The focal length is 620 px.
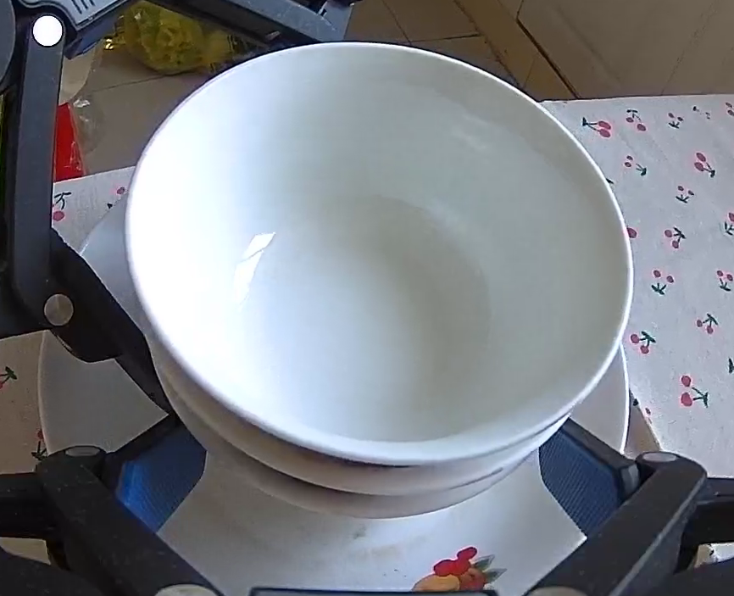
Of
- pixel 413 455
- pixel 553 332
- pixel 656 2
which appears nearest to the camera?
pixel 413 455

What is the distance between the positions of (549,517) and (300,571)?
0.248ft

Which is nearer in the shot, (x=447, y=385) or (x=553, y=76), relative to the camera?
(x=447, y=385)

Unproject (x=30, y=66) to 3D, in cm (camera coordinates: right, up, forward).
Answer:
(-7.4, 5.0, 11.8)

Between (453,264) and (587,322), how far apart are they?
44 millimetres

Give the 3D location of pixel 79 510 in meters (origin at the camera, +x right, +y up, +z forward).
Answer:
(-0.038, -0.028, 0.073)

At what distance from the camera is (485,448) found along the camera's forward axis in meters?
0.098

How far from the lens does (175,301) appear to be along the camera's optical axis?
0.121m

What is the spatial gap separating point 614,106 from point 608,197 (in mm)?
241

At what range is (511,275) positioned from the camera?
0.481ft

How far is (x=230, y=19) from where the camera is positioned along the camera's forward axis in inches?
6.39

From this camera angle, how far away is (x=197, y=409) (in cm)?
10.3

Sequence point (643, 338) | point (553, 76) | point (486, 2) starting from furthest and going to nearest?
point (486, 2)
point (553, 76)
point (643, 338)

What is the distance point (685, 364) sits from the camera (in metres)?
0.248

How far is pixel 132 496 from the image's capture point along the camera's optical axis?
0.326ft

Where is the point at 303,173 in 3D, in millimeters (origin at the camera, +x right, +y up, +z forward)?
(-15, 30, 151)

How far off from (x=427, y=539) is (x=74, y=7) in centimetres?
17.5

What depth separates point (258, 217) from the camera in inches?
5.87

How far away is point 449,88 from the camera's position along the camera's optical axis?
148 mm

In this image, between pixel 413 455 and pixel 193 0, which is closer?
pixel 413 455

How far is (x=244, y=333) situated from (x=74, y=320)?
0.040 m

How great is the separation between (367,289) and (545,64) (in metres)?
1.068
